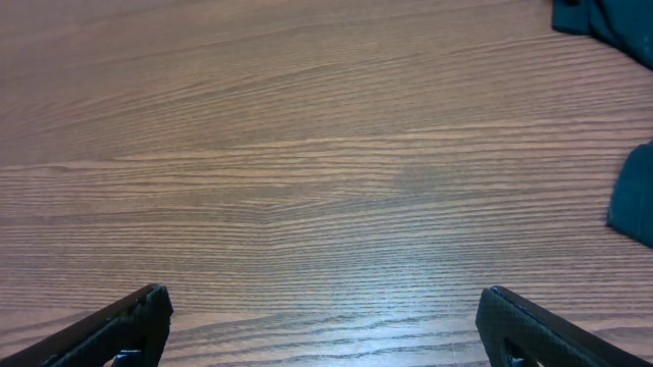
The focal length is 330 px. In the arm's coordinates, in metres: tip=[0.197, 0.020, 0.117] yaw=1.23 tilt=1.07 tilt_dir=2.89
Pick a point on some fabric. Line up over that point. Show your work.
Fabric: at (631, 205)
Where the gripper would land: (359, 366)
Gap right in the picture ≈ 0.188 m
Gap up in the picture ≈ 0.091 m
Picture right, in the arm's axes = (cos(yaw), sin(yaw)) = (cos(1.23), sin(1.23)) = (0.334, 0.942)
Picture up, in the arm's axes = (-sin(yaw), cos(yaw)) = (-0.942, 0.334)
Move = gap right × picture right + gap up × picture up = 0.188 × (0.334, 0.942) + 0.091 × (-0.942, 0.334) = (-0.023, 0.207) m
New position = tip + move = (0.197, 0.020) + (-0.023, 0.207) = (0.174, 0.227) m
Distance to move = √((-0.023)² + 0.207²) = 0.208 m
Lined up already (within 0.02 m)? 0.208 ≥ 0.02, so no
